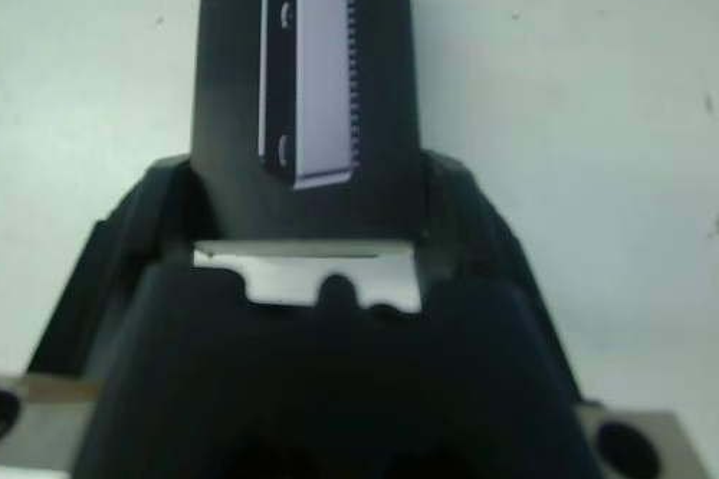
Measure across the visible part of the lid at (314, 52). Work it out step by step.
Real span ≈ 5.3 cm
Endpoints: (197, 56), (411, 50)
Span in pixels = sqrt((411 - 197)^2 + (56 - 50)^2) = 214 px
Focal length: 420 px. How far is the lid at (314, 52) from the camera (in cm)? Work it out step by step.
Depth = focal length * real span / span in pixels = 420 * 5.3 / 214 = 10.4 cm
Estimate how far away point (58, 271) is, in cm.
16.2
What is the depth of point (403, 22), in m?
0.10
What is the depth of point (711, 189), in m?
0.17
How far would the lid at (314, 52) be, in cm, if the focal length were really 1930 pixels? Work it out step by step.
Depth = focal length * real span / span in pixels = 1930 * 5.3 / 214 = 47.8 cm
